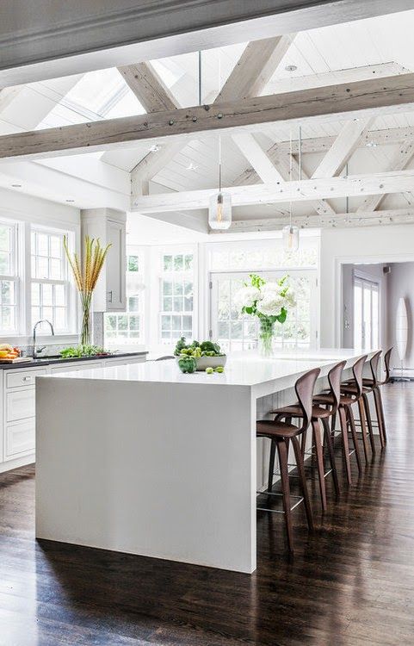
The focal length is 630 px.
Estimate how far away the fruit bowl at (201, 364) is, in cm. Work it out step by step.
Endpoints: (177, 363), (225, 363)
Physical size ≈ 29.3 cm
Apparent size = 225 - 177 = 48 px
Depth = focal length · physical size / apparent size = 630 · 29.3 / 48 = 384.6 cm
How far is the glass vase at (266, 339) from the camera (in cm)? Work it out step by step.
Endpoints: (266, 317), (266, 356)
Physical size ≈ 32.0 cm
Apparent size = 356 - 317 = 39 px
Depth = focal length · physical size / apparent size = 630 · 32.0 / 39 = 516.9 cm
